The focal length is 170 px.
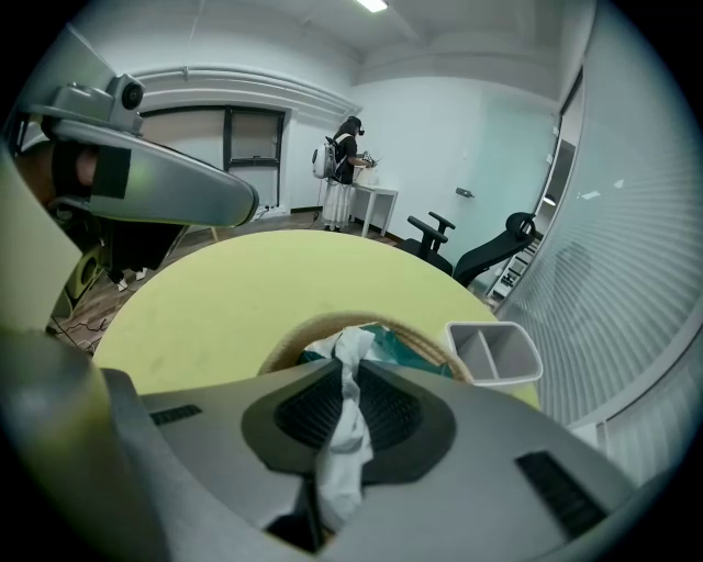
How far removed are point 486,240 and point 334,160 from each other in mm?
1756

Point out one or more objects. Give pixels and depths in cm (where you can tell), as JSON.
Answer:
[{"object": "tissue", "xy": [354, 343]}, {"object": "grey bin", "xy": [494, 351], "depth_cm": 17.6}, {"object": "green pack", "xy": [398, 345]}, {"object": "basket", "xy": [291, 343]}]

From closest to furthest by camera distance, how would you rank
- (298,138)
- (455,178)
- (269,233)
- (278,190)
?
(269,233) < (455,178) < (298,138) < (278,190)

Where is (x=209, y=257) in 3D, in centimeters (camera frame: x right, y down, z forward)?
(-31.8, -5.0, 29.4)

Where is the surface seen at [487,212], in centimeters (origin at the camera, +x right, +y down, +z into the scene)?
(132.0, -66.8, 128.8)

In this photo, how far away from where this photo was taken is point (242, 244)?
1.171 feet

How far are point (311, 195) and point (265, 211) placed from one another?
825 mm

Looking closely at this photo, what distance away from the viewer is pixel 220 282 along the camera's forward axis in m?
0.249

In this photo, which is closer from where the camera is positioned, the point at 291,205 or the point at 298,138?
the point at 298,138

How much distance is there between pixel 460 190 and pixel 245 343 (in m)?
1.962

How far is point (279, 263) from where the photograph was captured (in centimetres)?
32.7

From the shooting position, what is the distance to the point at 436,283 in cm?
37.4

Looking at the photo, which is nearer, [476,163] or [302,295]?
[302,295]

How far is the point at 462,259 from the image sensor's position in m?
0.968

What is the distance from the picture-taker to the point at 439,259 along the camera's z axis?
1.142 meters

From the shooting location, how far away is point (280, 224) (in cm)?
205.0

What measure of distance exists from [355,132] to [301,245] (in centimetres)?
181.5

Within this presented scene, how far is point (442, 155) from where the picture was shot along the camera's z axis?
4.542 ft
